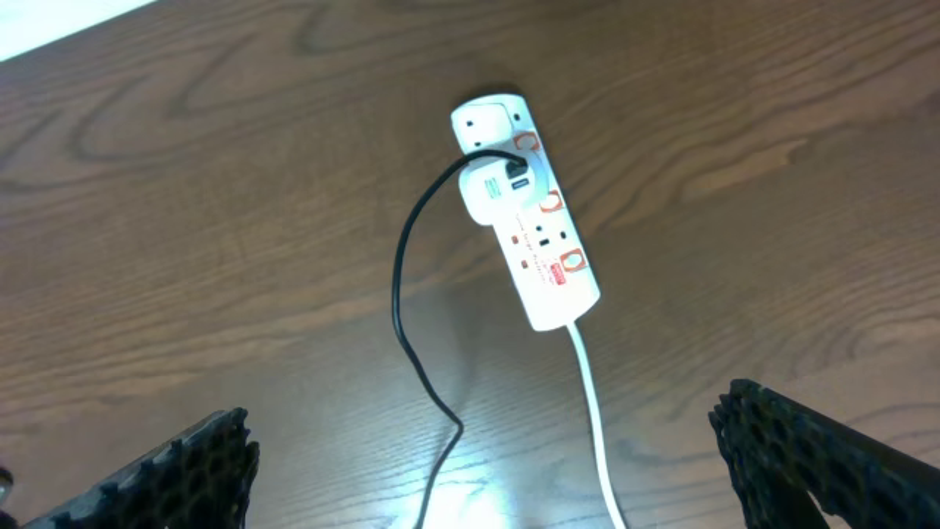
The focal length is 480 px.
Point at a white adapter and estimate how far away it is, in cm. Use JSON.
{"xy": [514, 199], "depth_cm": 37.7}
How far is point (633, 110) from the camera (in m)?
0.432
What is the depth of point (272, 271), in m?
0.445
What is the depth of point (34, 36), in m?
0.448
